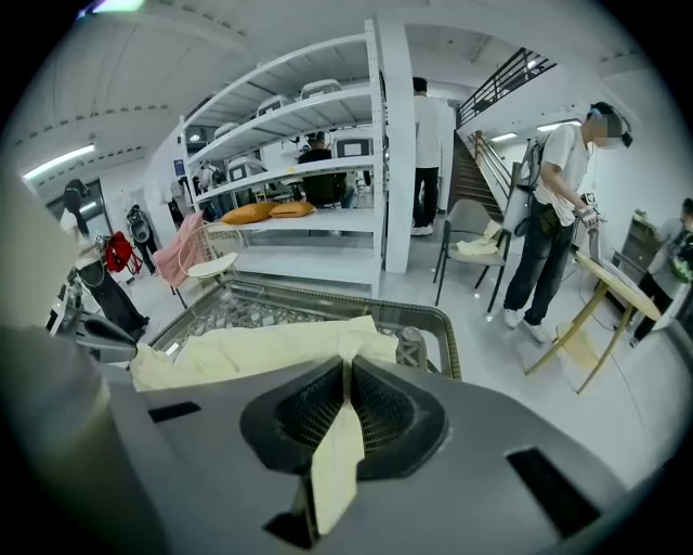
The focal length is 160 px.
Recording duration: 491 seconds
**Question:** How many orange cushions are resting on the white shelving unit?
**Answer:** There are two orange cushions on the shelving unit.

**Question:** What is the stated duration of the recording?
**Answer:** 491 seconds

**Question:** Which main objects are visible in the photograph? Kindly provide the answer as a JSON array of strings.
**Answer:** ["gripper", "pale yellow cloth", "table with woven edge", "white shelving unit", "orange cushions", "grey chair", "round wooden table", "staircase", "people"]

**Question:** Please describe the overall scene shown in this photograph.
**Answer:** The photograph shows a bright indoor workspace with white walls, a tall white shelving unit and a staircase, seen through a wide-angle lens. In the foreground, a dark gripper holds a pale yellow cloth above a table with a woven edge. Several people are standing or sitting around the room, among chairs and tables.

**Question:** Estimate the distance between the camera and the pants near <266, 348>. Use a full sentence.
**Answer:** Along the camera's viewing axis, the pants near <266, 348> are 23.6 cm out.

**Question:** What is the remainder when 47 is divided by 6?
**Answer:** The remainder is 5.

